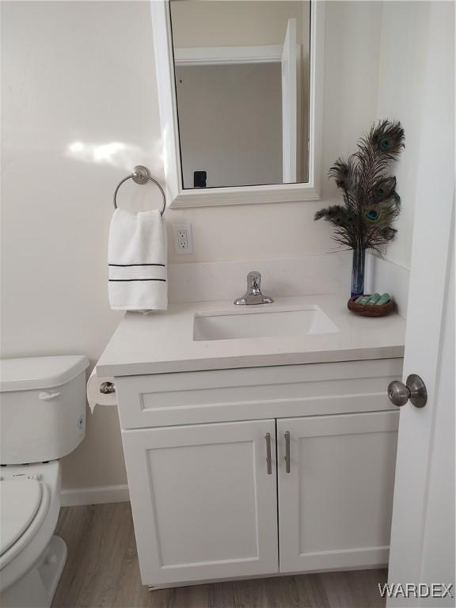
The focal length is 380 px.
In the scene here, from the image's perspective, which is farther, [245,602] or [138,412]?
[245,602]

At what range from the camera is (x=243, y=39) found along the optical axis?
124cm

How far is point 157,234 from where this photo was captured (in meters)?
1.30

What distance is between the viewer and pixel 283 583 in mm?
1293

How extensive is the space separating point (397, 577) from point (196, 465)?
541 mm

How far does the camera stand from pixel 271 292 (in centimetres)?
147

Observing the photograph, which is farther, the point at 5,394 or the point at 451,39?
the point at 5,394

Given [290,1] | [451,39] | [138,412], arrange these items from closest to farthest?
[451,39] → [138,412] → [290,1]

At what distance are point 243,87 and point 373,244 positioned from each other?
26.4 inches

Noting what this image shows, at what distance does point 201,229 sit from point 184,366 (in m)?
0.62

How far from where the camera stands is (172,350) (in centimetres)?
103

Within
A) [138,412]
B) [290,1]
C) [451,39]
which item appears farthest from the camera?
[290,1]

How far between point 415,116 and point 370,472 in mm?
1027

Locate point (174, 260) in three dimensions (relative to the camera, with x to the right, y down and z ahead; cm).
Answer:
(-20, -16, 145)

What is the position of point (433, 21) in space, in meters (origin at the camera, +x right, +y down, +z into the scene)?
(0.34, -0.47, 0.64)

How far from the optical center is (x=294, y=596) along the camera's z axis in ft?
4.09

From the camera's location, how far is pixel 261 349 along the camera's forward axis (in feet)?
3.28

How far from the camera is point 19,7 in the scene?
121cm

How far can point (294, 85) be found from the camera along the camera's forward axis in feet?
4.21

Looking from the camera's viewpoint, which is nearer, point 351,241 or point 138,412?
point 138,412

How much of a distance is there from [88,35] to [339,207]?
99 cm

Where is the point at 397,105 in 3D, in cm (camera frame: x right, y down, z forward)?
(53, -62, 120)

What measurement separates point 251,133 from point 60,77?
65 cm
